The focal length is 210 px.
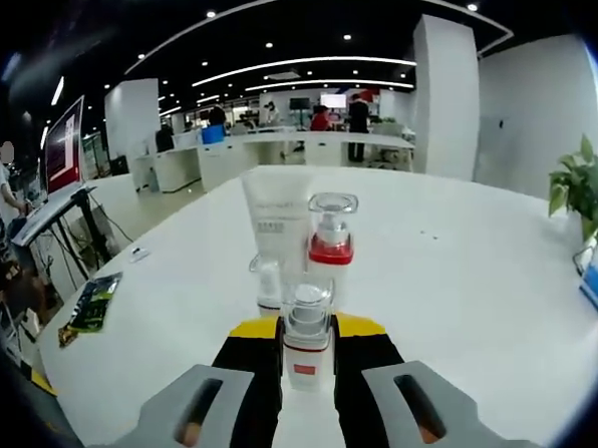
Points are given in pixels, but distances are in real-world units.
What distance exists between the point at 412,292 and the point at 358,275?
0.302ft

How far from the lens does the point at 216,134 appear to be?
2681mm

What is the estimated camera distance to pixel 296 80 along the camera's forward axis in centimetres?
488.2

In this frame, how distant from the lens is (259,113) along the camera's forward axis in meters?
5.16

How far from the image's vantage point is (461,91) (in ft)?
4.93

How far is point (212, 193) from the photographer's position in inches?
27.97

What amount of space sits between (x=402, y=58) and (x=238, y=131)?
4.12m

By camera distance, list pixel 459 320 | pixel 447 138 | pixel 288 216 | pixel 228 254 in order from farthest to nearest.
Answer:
1. pixel 447 138
2. pixel 228 254
3. pixel 459 320
4. pixel 288 216

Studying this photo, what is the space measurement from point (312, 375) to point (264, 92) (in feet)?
20.44

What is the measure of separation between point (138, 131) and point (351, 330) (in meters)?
4.85

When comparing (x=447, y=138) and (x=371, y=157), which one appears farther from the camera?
(x=371, y=157)

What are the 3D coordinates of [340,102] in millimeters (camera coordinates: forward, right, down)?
(4190, 922, -2758)

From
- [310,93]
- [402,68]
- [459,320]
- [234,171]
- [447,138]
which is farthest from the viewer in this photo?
[310,93]

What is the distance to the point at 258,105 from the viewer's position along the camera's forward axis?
5096 mm

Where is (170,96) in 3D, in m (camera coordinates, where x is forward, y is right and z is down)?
(4.193, -3.532, -3.432)

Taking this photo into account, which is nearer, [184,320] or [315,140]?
[184,320]

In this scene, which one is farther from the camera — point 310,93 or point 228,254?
point 310,93

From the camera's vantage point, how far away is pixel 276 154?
3345 millimetres

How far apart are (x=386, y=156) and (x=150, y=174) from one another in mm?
4622

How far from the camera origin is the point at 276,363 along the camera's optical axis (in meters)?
0.07

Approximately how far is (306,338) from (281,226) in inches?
3.65

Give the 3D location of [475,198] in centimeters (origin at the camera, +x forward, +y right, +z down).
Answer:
(59.6, 66.4, -9.5)

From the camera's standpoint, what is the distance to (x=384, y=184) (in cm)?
72.0
